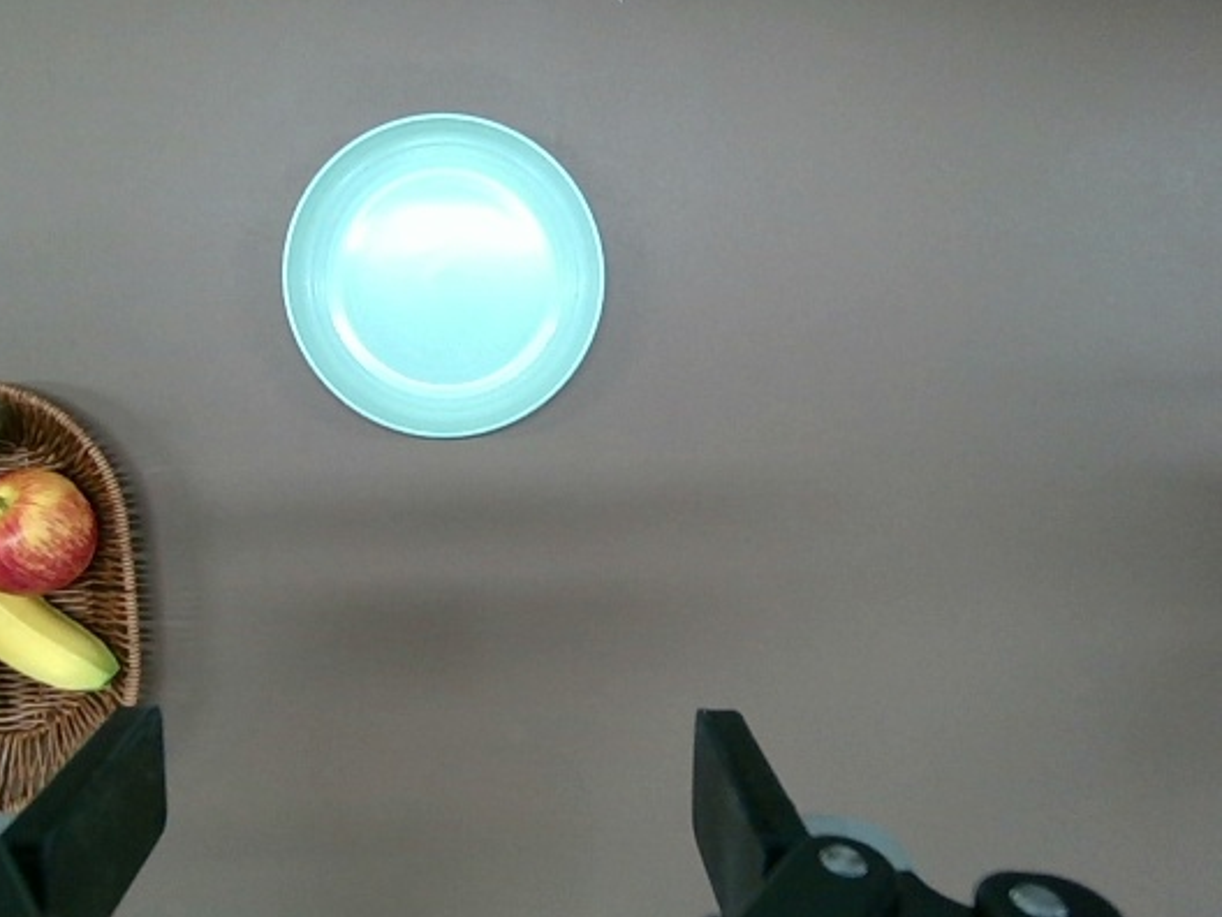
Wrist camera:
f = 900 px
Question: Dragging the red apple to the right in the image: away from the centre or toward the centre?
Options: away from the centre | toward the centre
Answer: toward the centre

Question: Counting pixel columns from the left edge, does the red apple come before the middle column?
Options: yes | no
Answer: yes

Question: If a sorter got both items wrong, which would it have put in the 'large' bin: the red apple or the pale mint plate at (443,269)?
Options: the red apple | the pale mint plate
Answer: the red apple

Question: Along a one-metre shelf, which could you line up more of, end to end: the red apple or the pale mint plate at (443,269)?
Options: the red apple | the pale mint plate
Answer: the red apple

